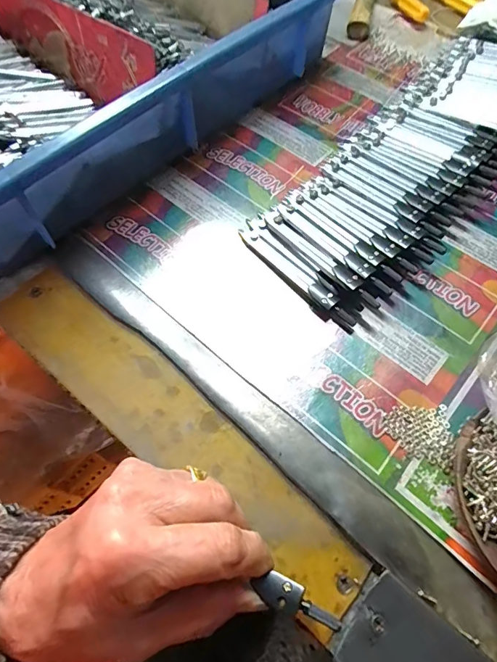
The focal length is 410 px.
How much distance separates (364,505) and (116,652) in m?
0.135

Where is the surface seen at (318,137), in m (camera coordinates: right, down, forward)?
(0.064, -0.179, 0.373)

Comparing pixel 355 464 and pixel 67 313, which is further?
pixel 67 313

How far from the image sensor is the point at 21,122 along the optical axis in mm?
325

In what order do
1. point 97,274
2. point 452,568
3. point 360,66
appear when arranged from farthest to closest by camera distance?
1. point 360,66
2. point 97,274
3. point 452,568

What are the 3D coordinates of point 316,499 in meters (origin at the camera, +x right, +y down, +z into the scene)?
(0.038, 0.093, 0.227)

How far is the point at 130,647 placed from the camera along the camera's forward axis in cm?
16.4

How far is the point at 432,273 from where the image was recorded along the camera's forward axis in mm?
304

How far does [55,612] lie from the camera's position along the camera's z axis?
155 mm

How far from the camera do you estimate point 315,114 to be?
0.386 m

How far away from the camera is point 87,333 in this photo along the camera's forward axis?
28.2 centimetres

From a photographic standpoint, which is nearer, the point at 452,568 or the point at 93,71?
the point at 452,568

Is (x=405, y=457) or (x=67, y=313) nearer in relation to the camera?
(x=405, y=457)

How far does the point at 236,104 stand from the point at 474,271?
0.247 m

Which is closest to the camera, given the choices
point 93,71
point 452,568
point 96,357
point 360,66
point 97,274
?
point 452,568

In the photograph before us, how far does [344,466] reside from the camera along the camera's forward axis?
237mm

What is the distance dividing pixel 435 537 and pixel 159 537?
0.494 feet

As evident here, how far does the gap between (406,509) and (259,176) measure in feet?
0.898

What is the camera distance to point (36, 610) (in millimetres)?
162

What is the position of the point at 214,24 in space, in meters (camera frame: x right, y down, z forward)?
(-0.032, -0.284, 0.371)

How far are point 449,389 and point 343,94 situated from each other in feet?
1.008

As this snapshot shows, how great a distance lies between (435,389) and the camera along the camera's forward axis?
262 millimetres

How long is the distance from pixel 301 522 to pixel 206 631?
0.073m
